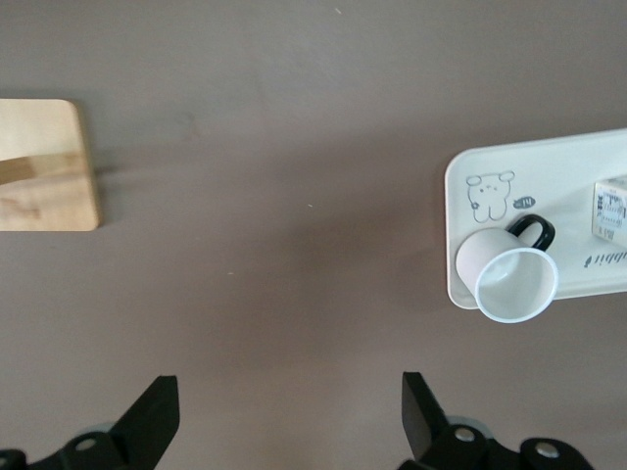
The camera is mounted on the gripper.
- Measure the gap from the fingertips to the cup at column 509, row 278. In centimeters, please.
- 43.7 centimeters
